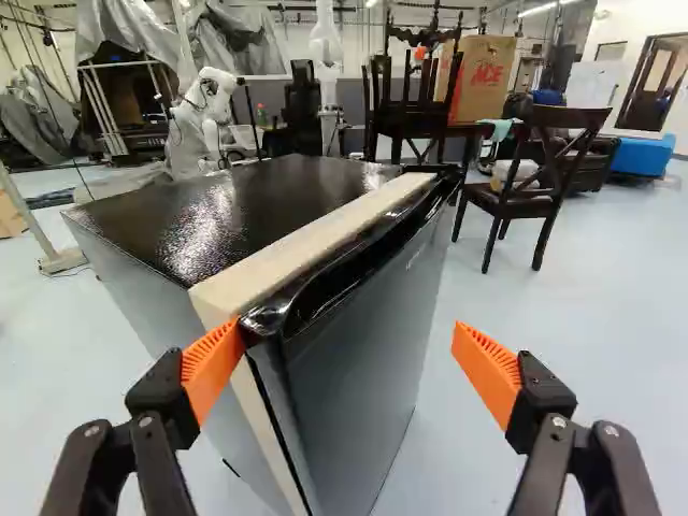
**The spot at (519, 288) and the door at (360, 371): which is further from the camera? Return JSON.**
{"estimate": "spot at (519, 288)"}

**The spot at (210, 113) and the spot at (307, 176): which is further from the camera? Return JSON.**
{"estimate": "spot at (210, 113)"}

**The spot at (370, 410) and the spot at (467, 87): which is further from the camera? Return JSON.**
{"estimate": "spot at (467, 87)"}

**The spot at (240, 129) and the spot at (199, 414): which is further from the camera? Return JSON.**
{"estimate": "spot at (240, 129)"}

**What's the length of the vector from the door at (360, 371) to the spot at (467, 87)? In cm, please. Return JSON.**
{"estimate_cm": 269.3}

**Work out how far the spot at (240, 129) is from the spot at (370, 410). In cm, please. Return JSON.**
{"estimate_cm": 259.2}

